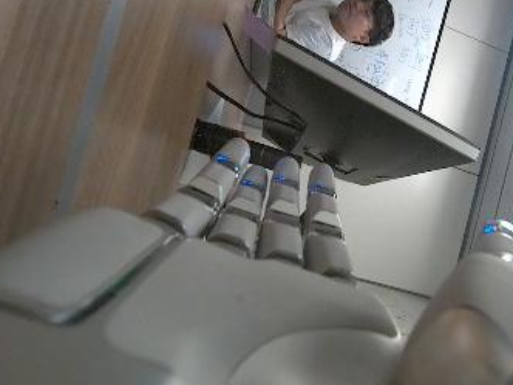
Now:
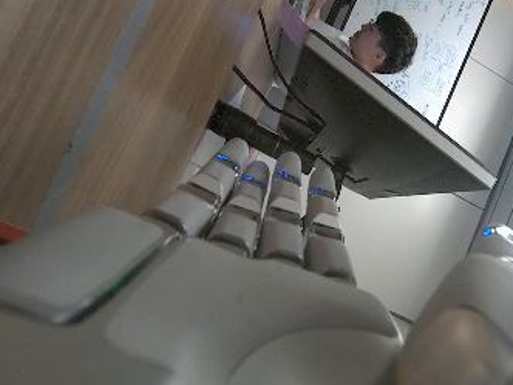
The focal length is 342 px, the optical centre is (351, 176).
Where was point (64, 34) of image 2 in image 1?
[30, 102]
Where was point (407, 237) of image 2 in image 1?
[407, 215]
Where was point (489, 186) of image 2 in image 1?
[477, 158]
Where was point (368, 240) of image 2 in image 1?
[370, 224]
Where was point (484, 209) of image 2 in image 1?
[479, 174]
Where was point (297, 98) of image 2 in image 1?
[276, 102]
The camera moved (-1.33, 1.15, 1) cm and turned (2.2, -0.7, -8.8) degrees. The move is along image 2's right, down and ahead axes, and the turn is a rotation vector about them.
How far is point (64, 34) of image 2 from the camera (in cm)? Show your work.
Match in image 1: (30, 102)
Lens distortion: small, but non-square pixels can throw off triangulation
Depth ≈ 16.3 cm
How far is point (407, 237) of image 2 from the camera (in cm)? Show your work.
Match in image 1: (407, 215)
Lens distortion: small, but non-square pixels can throw off triangulation
Depth ≈ 242.3 cm
